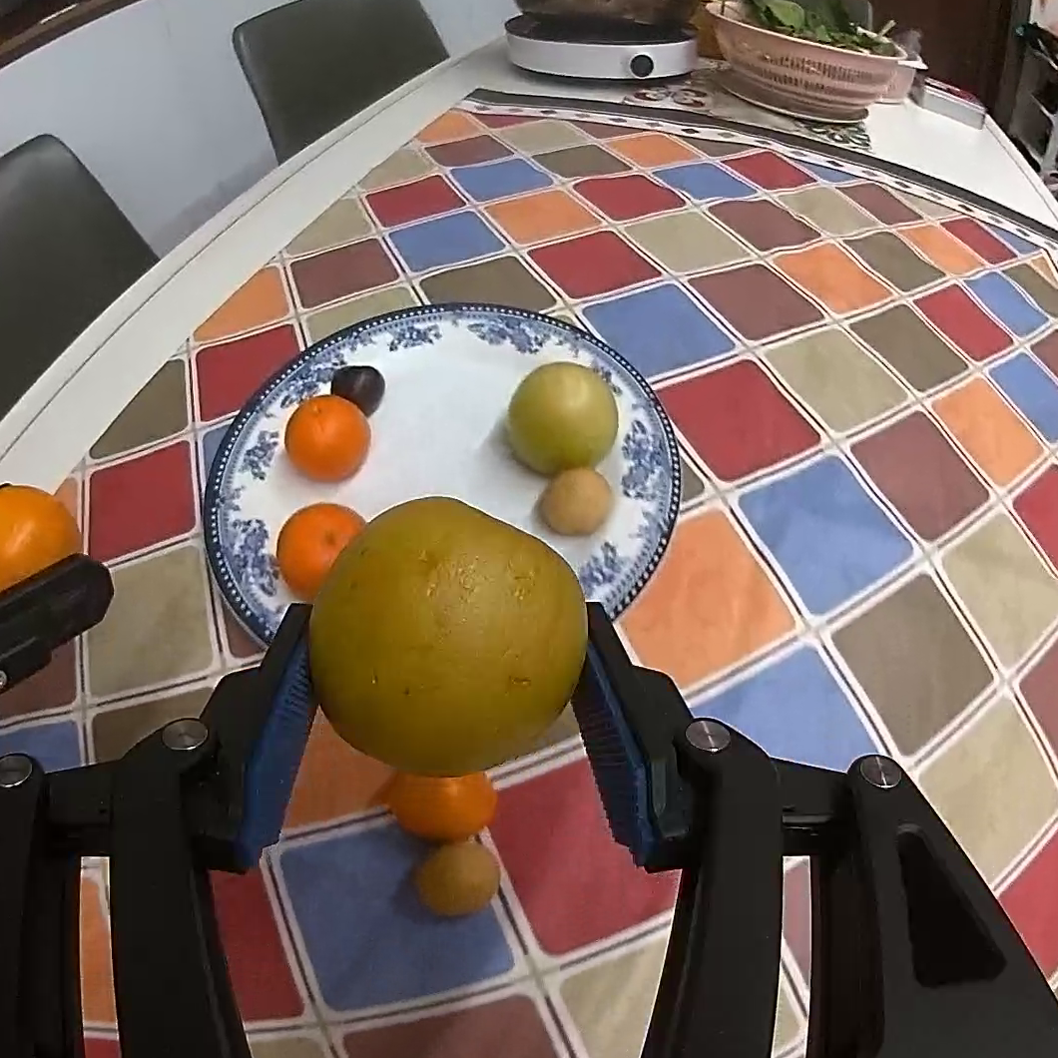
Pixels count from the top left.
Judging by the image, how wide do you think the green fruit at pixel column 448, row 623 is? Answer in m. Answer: It measures about 0.046 m.
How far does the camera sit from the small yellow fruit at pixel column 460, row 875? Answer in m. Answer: The depth is 0.161 m.
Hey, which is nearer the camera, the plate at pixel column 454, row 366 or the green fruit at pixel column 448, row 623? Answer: The green fruit, by the look of it.
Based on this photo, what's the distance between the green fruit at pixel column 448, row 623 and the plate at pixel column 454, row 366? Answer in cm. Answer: They're about 25.0 cm apart.
